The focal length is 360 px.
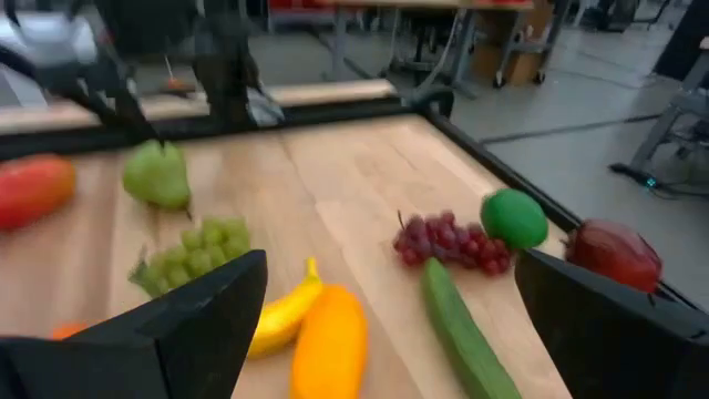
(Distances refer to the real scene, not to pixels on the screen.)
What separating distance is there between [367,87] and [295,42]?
11.642ft

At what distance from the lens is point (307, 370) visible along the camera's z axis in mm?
260

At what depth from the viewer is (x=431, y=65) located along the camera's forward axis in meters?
3.268

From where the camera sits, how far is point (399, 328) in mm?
343

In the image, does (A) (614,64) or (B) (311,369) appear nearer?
(B) (311,369)

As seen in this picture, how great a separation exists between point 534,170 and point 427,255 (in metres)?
2.157

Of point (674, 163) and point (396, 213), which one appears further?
point (674, 163)

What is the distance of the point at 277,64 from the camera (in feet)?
10.797

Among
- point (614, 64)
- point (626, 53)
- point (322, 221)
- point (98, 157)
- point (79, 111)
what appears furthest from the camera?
point (626, 53)

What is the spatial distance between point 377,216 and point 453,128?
0.983 feet

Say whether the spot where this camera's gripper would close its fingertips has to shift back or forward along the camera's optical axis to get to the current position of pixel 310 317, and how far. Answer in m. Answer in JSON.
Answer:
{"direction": "forward", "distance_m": 0.188}

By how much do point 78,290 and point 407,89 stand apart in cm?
303.1

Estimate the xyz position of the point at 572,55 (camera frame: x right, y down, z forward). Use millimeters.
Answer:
(2770, -1864, 4543)

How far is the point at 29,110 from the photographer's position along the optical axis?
1.925 ft

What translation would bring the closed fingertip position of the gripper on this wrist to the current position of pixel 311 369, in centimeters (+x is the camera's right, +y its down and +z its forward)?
(-4.3, 10.4, 15.1)

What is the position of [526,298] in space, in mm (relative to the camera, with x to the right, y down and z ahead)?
(49, 28, 102)

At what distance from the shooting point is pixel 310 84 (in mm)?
2969

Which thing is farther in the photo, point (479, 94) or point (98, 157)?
point (479, 94)

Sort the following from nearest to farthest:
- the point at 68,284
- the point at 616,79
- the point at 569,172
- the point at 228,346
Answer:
the point at 228,346 < the point at 68,284 < the point at 569,172 < the point at 616,79

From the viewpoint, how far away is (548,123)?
2848 mm

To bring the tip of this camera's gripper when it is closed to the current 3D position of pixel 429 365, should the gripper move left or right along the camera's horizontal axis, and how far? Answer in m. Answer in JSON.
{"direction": "right", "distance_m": 0.054}

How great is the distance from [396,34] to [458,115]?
1.164 m

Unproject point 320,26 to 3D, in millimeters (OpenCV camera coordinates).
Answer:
(-423, -2097, 4262)

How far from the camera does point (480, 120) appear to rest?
2.766m

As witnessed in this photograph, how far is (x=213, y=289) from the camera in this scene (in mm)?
77

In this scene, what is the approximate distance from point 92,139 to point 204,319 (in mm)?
584

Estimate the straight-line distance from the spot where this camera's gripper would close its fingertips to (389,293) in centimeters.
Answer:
27.9
